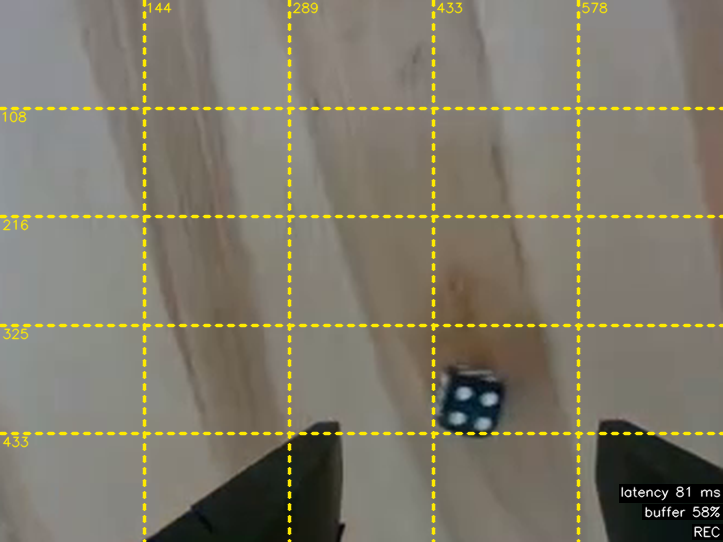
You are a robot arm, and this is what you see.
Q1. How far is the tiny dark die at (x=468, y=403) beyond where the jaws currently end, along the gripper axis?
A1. About 5cm.

